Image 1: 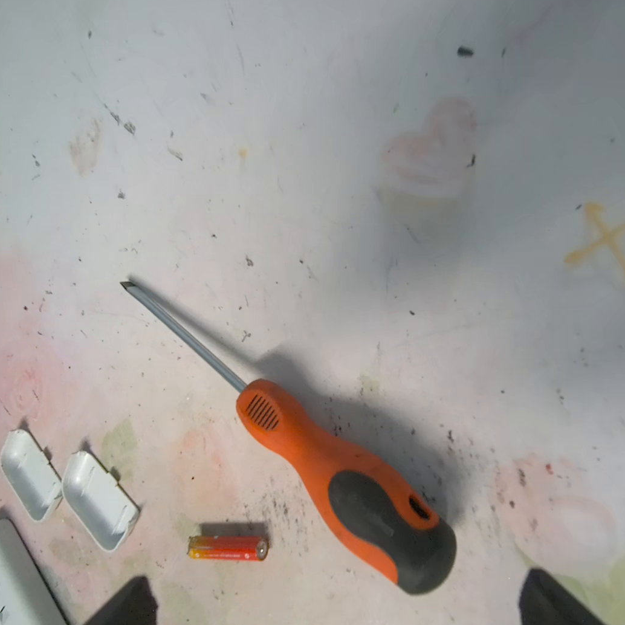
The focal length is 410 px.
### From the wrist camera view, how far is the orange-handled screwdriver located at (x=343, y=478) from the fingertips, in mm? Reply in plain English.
Around 49 millimetres to the orange-handled screwdriver located at (x=343, y=478).

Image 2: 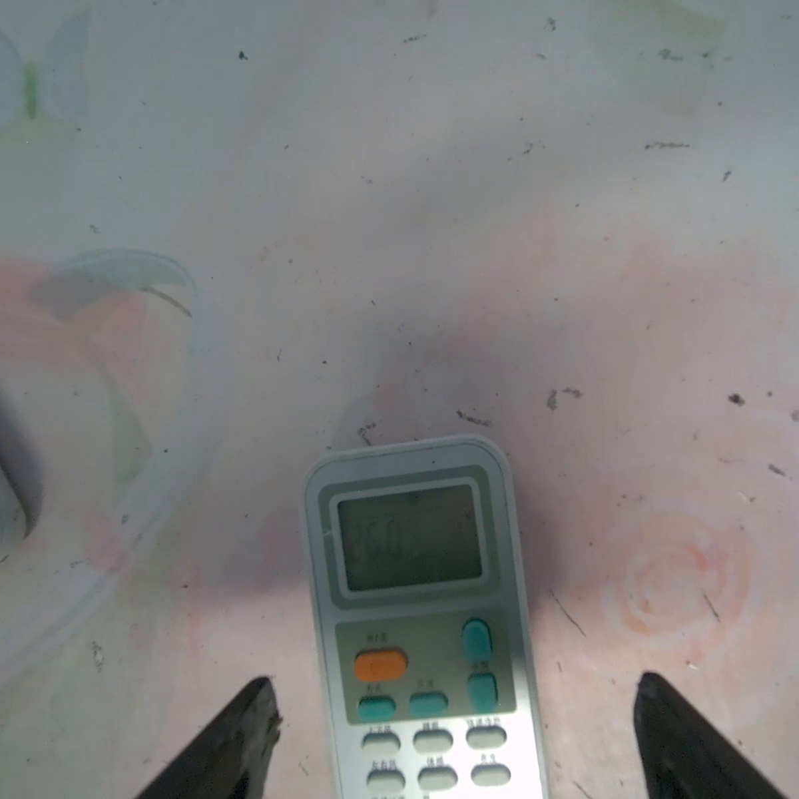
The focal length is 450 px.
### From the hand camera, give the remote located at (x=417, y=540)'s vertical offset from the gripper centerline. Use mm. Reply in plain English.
It's 14 millimetres up.

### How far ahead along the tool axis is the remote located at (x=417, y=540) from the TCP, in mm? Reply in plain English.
30 millimetres.

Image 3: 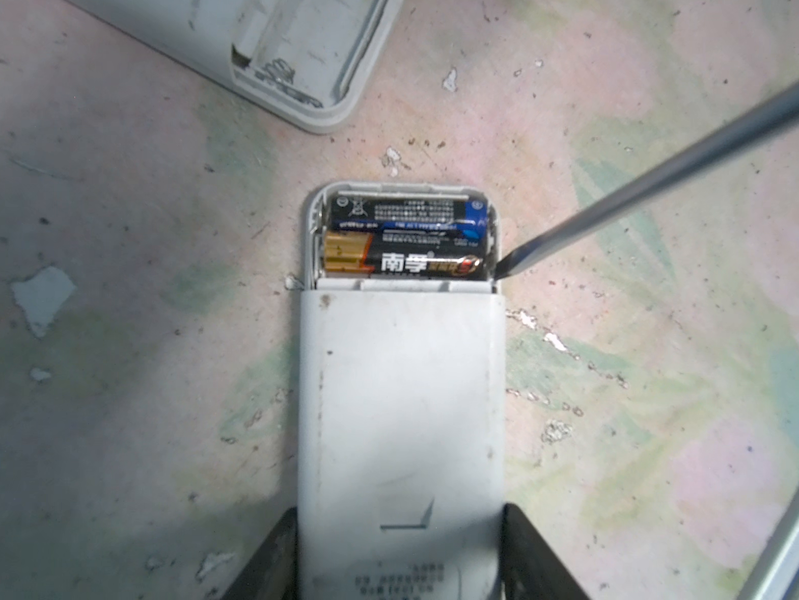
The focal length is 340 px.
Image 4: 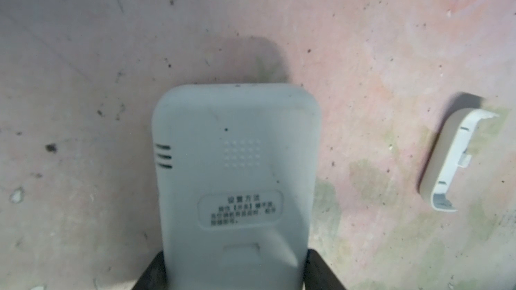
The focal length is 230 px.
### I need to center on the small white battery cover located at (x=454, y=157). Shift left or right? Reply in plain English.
Right, that's it.

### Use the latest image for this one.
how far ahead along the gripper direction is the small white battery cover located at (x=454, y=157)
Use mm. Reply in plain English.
About 47 millimetres.

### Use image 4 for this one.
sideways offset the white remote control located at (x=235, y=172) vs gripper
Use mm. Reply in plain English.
Close to 1 millimetre to the right.

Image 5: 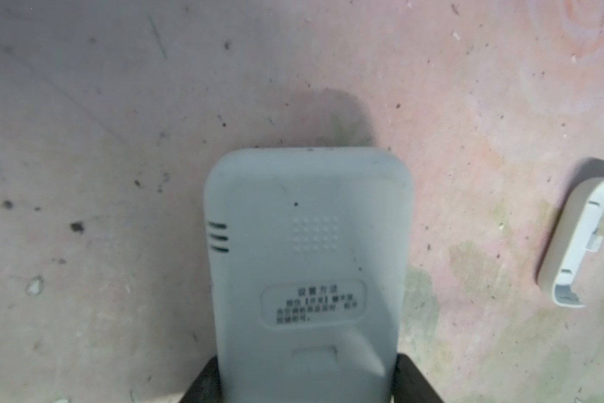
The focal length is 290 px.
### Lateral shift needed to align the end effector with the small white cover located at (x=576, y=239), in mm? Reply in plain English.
Just about 121 millimetres to the right.

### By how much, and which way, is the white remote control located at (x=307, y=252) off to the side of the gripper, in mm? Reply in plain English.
I'd say 1 millimetre to the right.

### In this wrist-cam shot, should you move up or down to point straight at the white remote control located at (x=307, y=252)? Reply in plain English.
Up, toward the white remote control located at (x=307, y=252).

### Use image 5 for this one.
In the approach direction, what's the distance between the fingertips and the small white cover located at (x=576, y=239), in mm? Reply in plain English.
45 millimetres forward.

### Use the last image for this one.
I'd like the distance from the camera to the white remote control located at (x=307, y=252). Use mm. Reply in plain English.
Somewhere near 71 millimetres.

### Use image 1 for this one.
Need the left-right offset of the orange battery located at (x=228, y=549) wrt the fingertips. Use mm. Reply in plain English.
It comes to 48 millimetres to the left.

